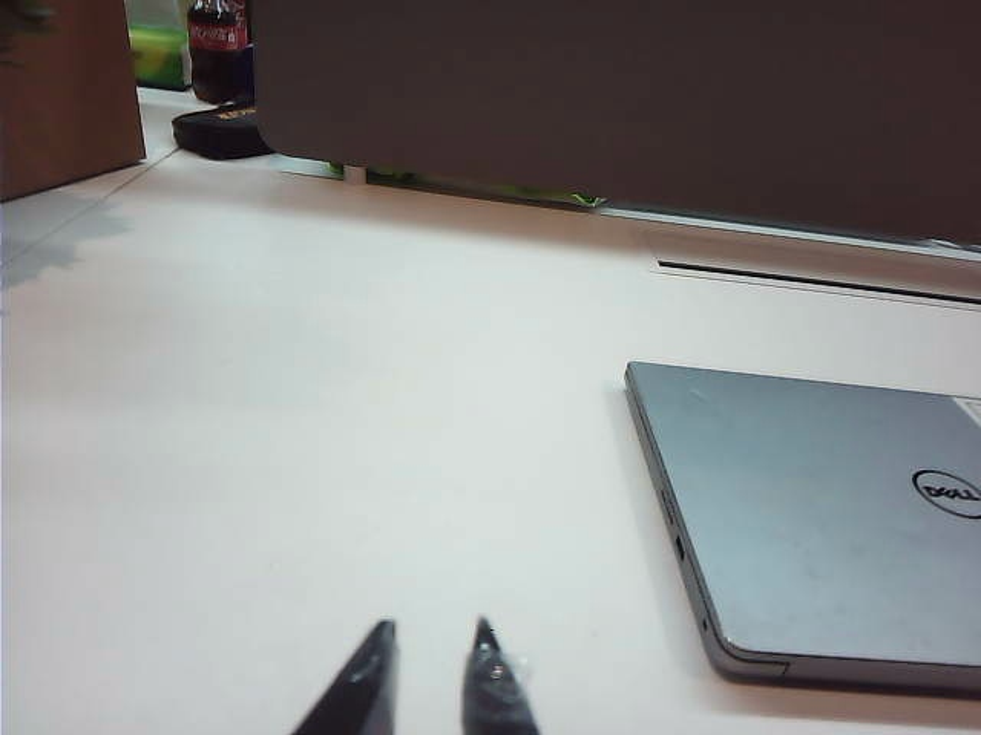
Relative to my gripper, is the laptop near <828, 522> on the left or the right?
1. left
2. right

2.

Along the approach direction, how far must the gripper still advance to reach the laptop near <828, 522>?
1. 20.6 cm
2. 35.3 cm
3. 60.6 cm

1.

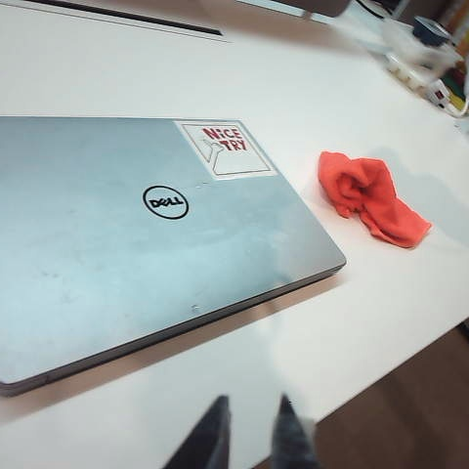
Relative to my gripper, is the dark oval Dell logo near <167, 202> on the left or the right?
1. right
2. left

2.

Along the approach direction, how far must the gripper still advance to reach the dark oval Dell logo near <167, 202>?
1. 14.8 cm
2. 3.6 cm
3. 29.9 cm
4. 7.3 cm

3.

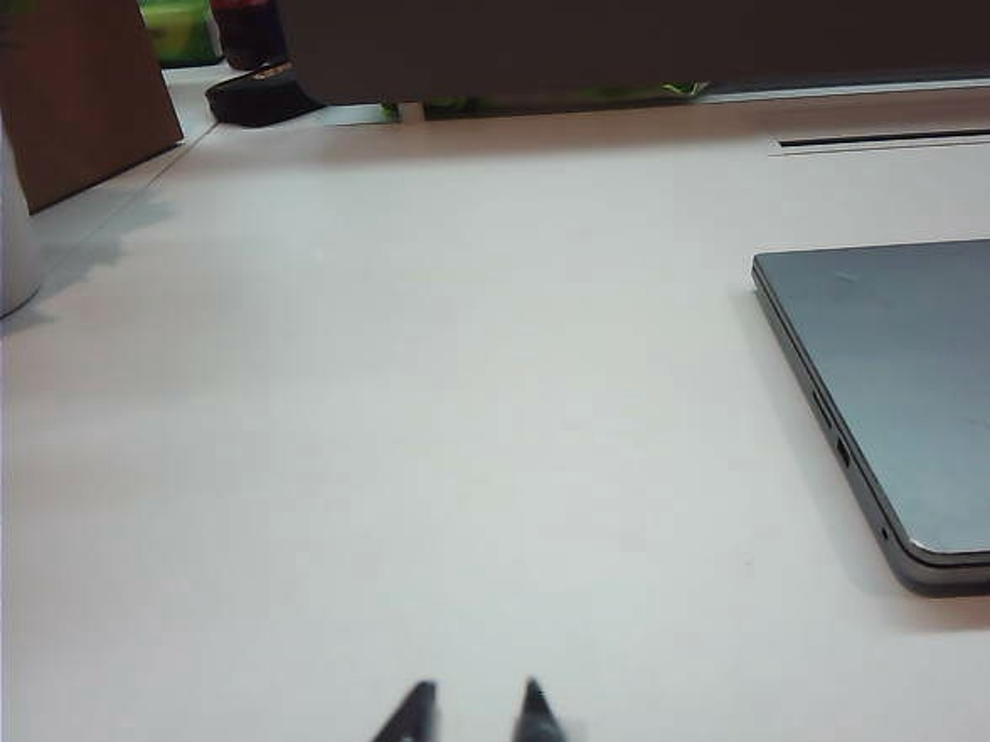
Relative to my gripper, is the laptop near <960, 386> on the left or the right?
1. right
2. left

1.

Along the approach direction, how far must the gripper still advance to reach the laptop near <960, 386>?
1. 21.8 cm
2. 37.8 cm

1.

